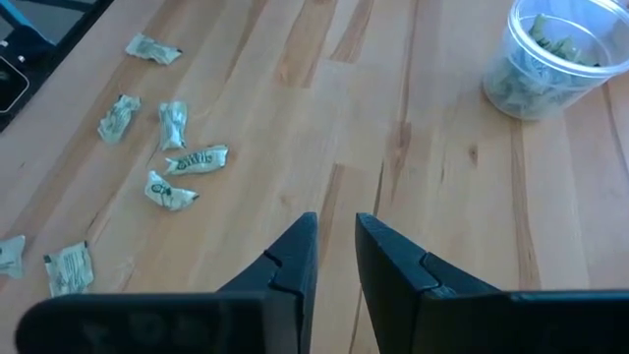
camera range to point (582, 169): 29.8 cm
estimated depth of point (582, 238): 26.7 cm
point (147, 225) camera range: 26.6 cm
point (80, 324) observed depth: 3.4 cm
